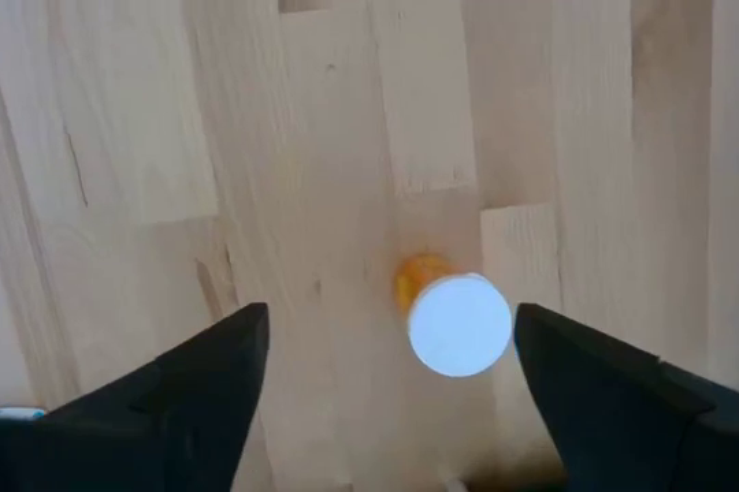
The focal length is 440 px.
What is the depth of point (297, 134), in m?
0.232
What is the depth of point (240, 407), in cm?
8.4
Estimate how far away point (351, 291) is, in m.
0.249
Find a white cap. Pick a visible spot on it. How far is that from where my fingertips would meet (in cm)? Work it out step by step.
Where the fingertips would meet: pixel (405, 318), depth ~ 10.9 cm
White cap: pixel (460, 321), depth ~ 18.5 cm
Forward = object depth - fingertip depth = 18.5 - 10.9 = 7.6 cm
Right of the fingertips ~ 3.0 cm
Down from the fingertips ~ 1.4 cm
Straight-line distance = sqrt(forward**2 + right**2 + down**2) = sqrt(7.6**2 + 3.0**2 + 1.4**2) = 8.3 cm
